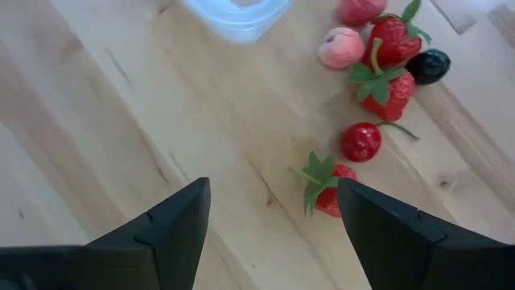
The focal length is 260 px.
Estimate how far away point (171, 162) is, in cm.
17.9
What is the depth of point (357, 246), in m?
0.09
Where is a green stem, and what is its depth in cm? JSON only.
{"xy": [397, 126], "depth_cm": 18.3}
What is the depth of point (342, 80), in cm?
18.4
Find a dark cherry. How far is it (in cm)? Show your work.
Position in the image: (428, 65)
Opposite edges: (421, 53), (439, 80)
Apparent span = sqrt((439 - 421)^2 + (80 - 53)^2) = 32 px
Physical span ≈ 2.1 cm
Depth = focal length * physical span / apparent span = 260 * 2.1 / 32 = 17.1 cm
